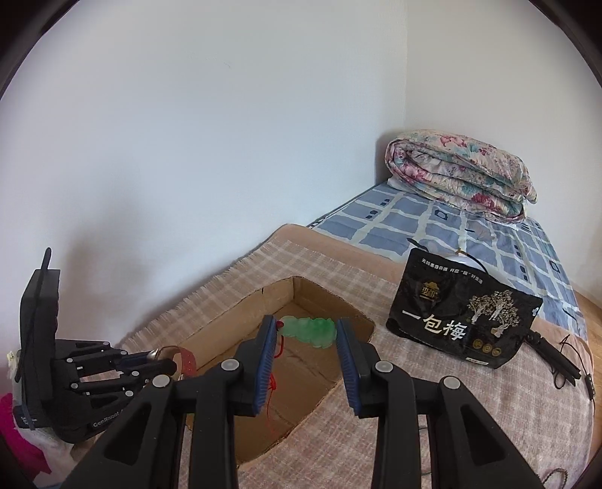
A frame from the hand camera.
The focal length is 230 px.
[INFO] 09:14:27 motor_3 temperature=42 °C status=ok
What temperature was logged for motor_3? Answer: 42 °C
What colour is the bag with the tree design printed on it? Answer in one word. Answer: Black
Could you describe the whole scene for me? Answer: A black gripper holds a translucent green object with red string over an open cardboard box on a checked cloth, while another black robotic gripper or device is visible at the left. A black bag with Chinese writing sits to the right, and behind it is a blue patterned bed cover with a folded floral quilt on top. The walls are plain and white.
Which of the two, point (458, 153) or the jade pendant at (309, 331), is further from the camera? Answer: The more distant is point (458, 153).
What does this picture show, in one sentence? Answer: It shows a robotic gripper holding a small green item above a cardboard box on a bed-like surface in a white-walled room.
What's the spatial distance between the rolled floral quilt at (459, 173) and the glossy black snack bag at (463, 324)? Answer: About 814 millimeters.
